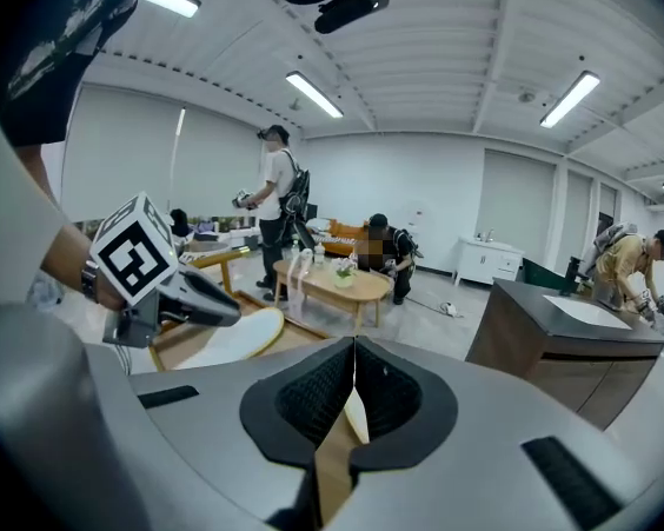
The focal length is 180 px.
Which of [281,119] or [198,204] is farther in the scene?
[281,119]

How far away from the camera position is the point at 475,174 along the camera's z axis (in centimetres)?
222.5

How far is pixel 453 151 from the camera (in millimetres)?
2303

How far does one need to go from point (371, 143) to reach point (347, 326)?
3.412 meters

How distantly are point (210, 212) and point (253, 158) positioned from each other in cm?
140.9

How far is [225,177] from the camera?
9.446 ft

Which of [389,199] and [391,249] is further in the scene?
[389,199]

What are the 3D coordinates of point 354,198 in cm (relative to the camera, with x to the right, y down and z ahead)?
(46.1, -139.0, 348.2)

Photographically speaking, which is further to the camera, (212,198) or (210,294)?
(212,198)

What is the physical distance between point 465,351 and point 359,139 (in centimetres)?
392.2

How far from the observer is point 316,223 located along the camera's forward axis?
378.0 centimetres

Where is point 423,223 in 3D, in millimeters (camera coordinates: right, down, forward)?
(1646, -761, 2890)

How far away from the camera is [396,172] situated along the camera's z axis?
2.926 m

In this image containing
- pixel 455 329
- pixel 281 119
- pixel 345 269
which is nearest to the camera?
pixel 345 269

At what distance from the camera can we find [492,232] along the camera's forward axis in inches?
88.37

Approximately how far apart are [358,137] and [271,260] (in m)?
3.158

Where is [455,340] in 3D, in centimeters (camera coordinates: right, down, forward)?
(106.0, 68.8, 128.9)

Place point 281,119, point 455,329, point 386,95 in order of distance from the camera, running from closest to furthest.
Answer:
point 455,329 < point 386,95 < point 281,119

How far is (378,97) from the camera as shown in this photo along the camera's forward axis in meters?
1.983

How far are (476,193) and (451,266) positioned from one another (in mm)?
1384

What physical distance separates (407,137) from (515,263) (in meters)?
2.906

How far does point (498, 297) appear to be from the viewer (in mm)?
550

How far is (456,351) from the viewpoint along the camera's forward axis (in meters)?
1.165
